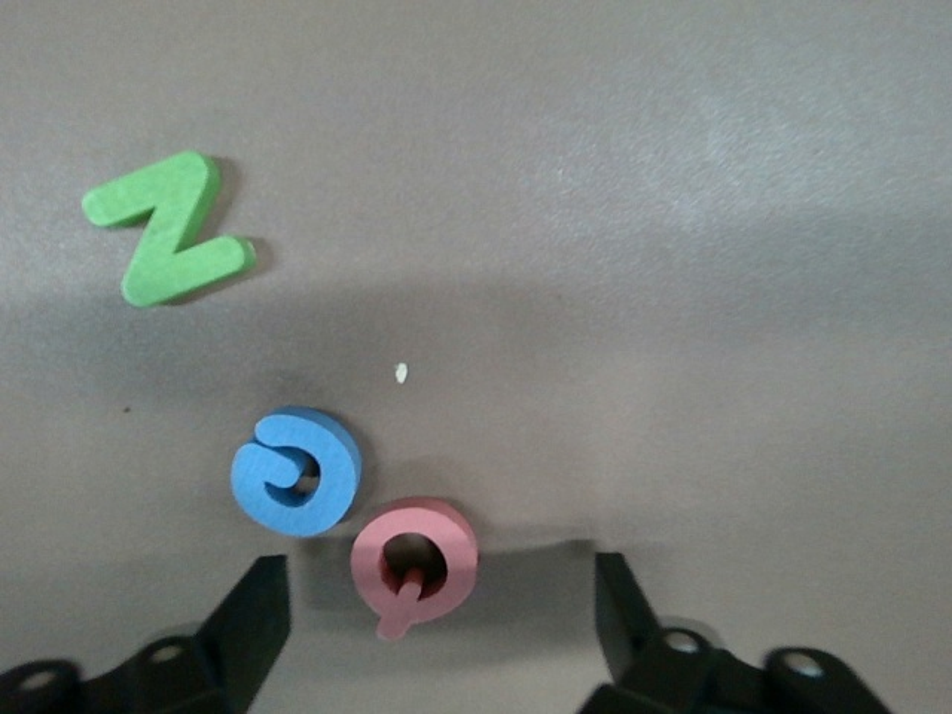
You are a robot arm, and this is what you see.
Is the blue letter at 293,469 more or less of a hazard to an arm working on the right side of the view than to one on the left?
less
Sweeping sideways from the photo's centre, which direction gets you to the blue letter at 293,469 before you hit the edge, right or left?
left
